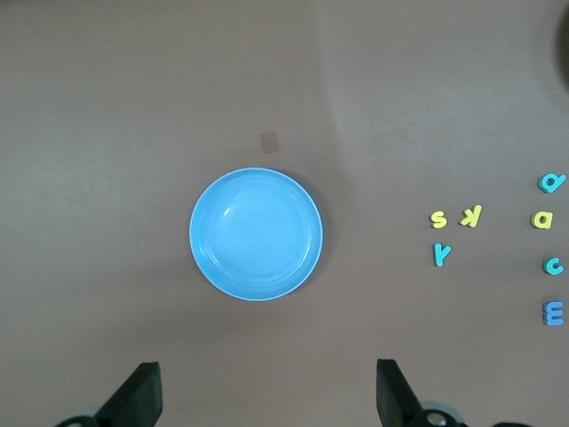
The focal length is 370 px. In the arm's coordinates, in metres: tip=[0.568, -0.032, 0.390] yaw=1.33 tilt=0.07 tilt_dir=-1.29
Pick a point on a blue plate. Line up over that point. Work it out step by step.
Blue plate: at (256, 223)
Spot straight below the gripper: (303, 238)
Error right in the image ≈ -0.072 m
Error up in the image ≈ 0.024 m
Image right, in the arm's axes = (cos(yaw), sin(yaw)) = (cos(1.33), sin(1.33)) = (0.238, 0.971)
Image up, in the arm's axes = (-sin(yaw), cos(yaw)) = (-0.971, 0.238)
Move = error right · image right + error up · image up = -0.072 · (0.238, 0.971) + 0.024 · (-0.971, 0.238) = (-0.040, -0.064) m
Goal = tip + move = (0.568, -0.032) + (-0.040, -0.064) = (0.528, -0.096) m
Length of the move = √((-0.040)² + (-0.064)²) = 0.075 m
Lined up to begin with (within 0.02 m)? 0.075 ≥ 0.02, so no
